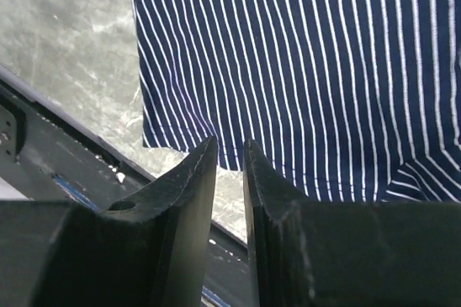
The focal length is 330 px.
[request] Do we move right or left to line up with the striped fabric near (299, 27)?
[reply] Right.
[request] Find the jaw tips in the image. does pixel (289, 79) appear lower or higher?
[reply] Higher.
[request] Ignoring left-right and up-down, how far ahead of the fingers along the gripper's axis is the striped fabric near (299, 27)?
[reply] Approximately 6.1 centimeters.
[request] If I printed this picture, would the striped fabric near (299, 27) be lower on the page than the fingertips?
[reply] No.
